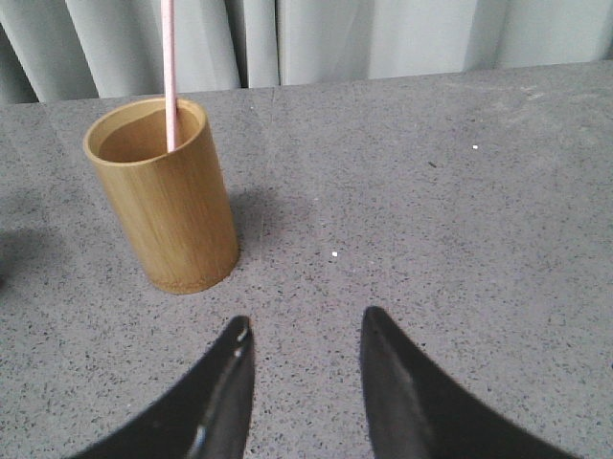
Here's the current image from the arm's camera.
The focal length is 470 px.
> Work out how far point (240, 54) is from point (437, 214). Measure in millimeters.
344 mm
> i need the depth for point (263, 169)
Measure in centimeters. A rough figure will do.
48 cm
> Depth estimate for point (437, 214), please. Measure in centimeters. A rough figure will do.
42 cm
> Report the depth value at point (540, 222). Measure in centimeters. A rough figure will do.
40 cm
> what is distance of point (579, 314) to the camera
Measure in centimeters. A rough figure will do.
33 cm
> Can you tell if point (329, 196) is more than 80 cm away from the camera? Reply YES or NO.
NO
